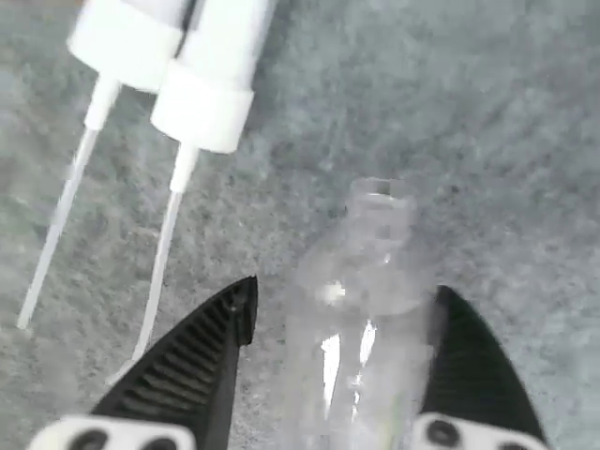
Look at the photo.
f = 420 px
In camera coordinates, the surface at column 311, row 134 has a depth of 13 cm.
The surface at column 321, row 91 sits 12 cm from the camera.
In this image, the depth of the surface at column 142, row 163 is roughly 13 cm.
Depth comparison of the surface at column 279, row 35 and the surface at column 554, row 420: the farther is the surface at column 554, row 420.
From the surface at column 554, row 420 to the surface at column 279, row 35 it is 18 cm.
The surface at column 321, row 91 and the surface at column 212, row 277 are 7 cm apart.
